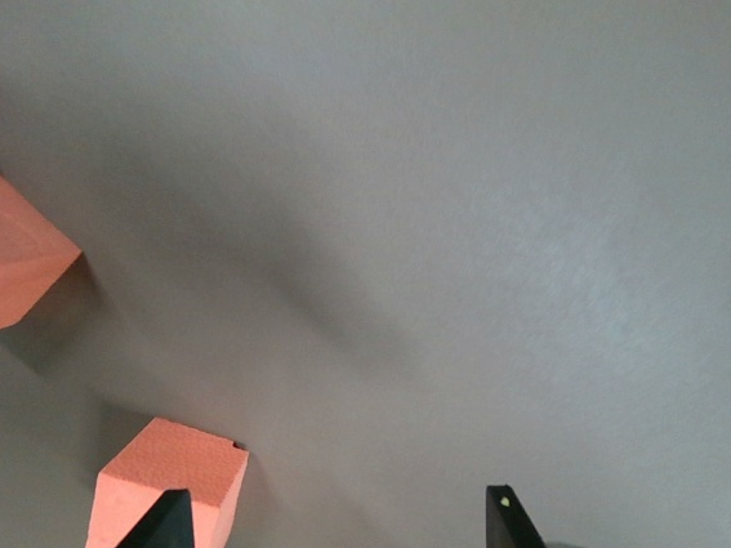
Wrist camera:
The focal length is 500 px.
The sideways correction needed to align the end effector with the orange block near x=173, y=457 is 91 millimeters to the left.
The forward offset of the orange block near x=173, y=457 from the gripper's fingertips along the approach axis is 90 millimeters.
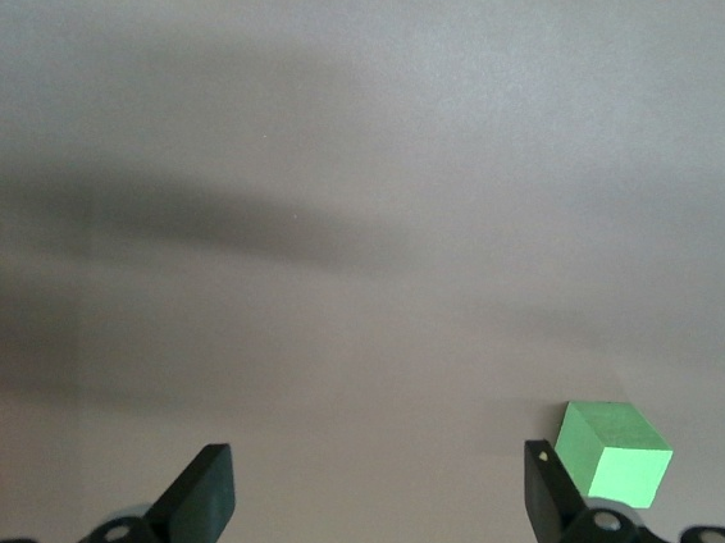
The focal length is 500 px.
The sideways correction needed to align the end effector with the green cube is 164 millimeters to the right.
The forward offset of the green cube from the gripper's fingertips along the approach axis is 195 millimeters.
